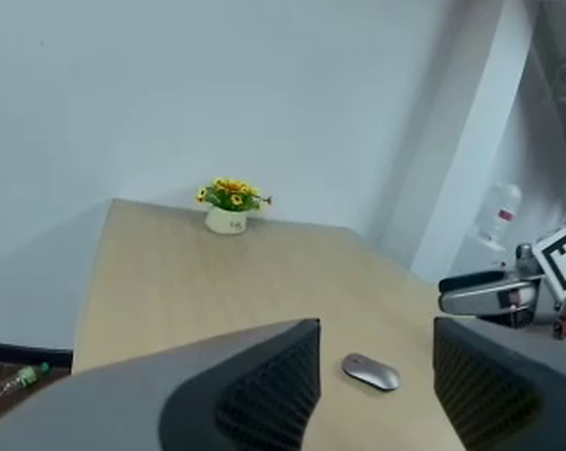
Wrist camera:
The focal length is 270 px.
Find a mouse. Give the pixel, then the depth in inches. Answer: column 368, row 375, 17 inches
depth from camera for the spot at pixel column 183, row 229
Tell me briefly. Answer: Depth: 33 inches.
